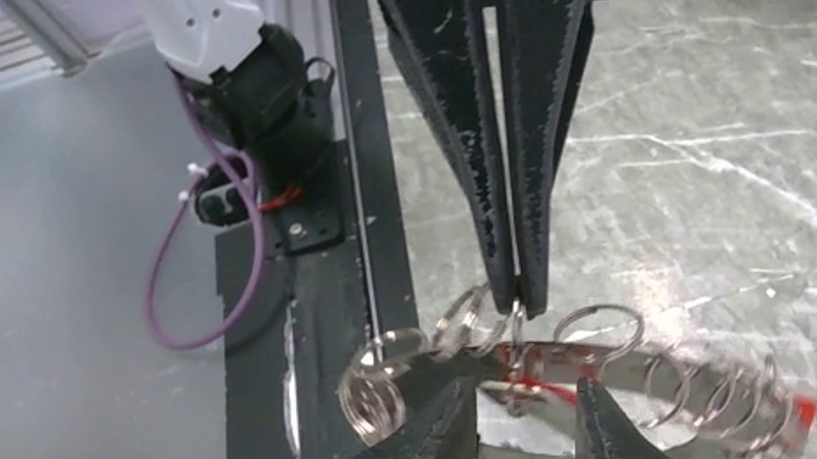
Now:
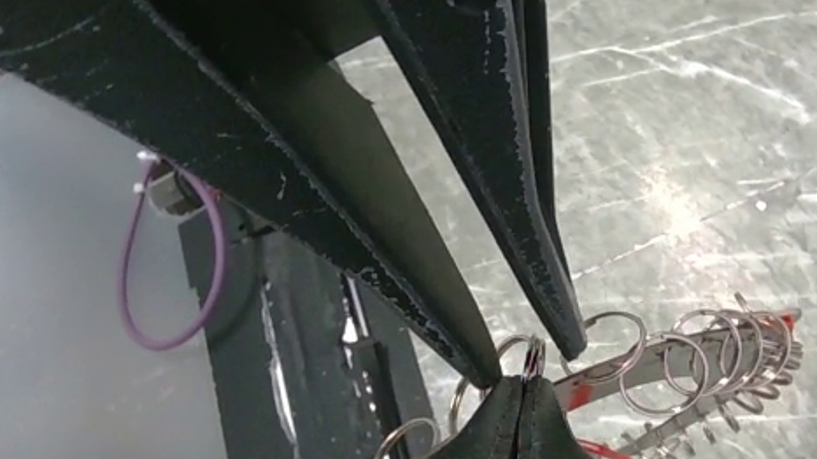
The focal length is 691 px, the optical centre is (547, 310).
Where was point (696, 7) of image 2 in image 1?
[728, 113]
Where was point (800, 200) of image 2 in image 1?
[806, 293]
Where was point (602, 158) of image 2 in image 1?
[628, 231]
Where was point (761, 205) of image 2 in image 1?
[771, 293]
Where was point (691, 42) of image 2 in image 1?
[721, 142]
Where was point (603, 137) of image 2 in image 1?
[632, 213]
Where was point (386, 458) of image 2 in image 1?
out of view
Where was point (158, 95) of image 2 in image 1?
moved
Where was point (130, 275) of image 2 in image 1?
[159, 276]
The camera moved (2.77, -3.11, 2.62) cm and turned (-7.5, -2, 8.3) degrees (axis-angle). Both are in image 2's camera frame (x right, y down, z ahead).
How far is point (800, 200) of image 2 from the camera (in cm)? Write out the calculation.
Match in image 1: (806, 293)
Lens distortion: small
Corrected for the turn = (806, 293) rotated by (7.5, 2, -8.3) degrees = (826, 161)
Shift in y = 161 − 200 = -39 px
Pixels from centre = 161 − 310 = -149 px
Depth = (focal length × move down − pixels from centre × move ahead) / shift = (691 × (-3.11) − (-149) × 2.62) / (-39) = (-2149.01 − (-390.38)) / (-39) = -1758.63 / (-39) = 45.1 cm
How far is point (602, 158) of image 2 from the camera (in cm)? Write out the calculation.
Match in image 1: (628, 231)
Lens distortion: small
Corrected for the turn = (628, 231) rotated by (7.5, 2, -8.3) degrees = (636, 124)
Shift in x = 636 − 602 = 34 px
Pixels from centre = 636 − 547 = 89 px
Depth = (focal length × move right − pixels from centre × move ahead) / shift = (691 × 2.77 − 89 × 2.62) / 34 = (1914.07 − 233.18) / 34 = 1680.89 / 34 = 49.4 cm
